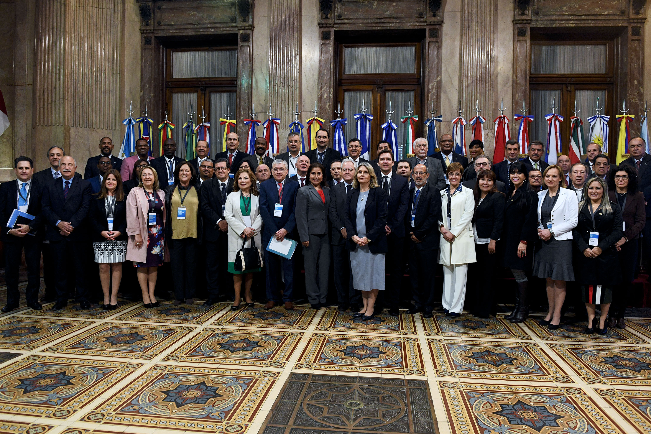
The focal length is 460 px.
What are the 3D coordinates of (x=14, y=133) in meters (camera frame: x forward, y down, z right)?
(9.42, -1.70, -6.34)

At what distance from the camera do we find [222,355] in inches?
159

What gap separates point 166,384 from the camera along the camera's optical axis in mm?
3410

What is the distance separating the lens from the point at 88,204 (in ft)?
18.8

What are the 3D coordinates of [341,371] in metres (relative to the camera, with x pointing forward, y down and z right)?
(3.71, 1.24, 0.12)

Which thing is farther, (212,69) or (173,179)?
(212,69)

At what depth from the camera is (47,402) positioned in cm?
312

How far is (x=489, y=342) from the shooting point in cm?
453

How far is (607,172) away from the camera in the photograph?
18.7 feet

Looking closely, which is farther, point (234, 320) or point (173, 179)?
point (173, 179)

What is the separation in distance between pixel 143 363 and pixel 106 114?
23.5ft

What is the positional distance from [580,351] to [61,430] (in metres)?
4.26

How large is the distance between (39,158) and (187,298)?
5.22 m

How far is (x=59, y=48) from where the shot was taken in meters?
8.97

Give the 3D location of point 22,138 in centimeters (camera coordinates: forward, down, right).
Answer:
(941, -161, -616)

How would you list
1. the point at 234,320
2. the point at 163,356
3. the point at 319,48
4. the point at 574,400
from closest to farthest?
1. the point at 574,400
2. the point at 163,356
3. the point at 234,320
4. the point at 319,48

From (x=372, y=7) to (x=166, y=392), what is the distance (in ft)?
27.6

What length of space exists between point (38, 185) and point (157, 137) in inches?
182

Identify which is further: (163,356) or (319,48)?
(319,48)

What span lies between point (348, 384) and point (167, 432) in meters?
1.31

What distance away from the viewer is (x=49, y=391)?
130 inches

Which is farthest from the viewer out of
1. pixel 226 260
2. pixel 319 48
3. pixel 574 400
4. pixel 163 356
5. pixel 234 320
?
pixel 319 48

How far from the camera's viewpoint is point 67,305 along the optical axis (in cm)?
586
